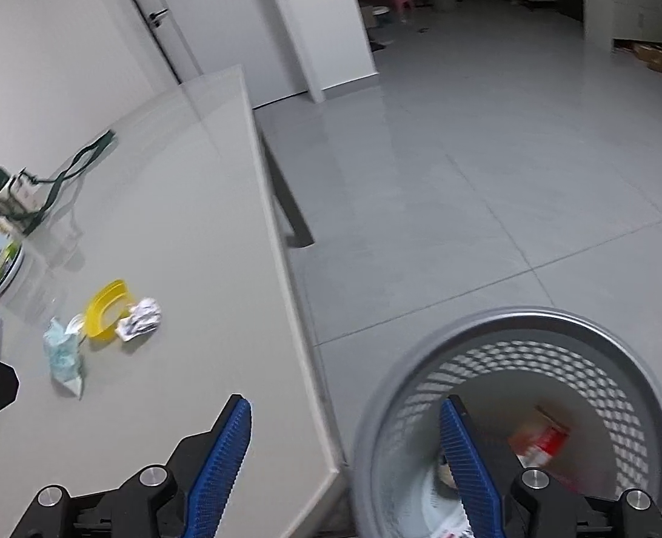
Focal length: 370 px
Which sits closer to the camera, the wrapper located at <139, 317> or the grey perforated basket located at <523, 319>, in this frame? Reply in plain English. The grey perforated basket is closer to the camera.
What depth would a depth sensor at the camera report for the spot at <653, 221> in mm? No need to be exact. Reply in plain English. Close to 1051 mm.
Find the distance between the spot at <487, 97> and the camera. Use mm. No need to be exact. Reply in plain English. About 1828 mm.
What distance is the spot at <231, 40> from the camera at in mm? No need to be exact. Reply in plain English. About 2065 mm from the camera.
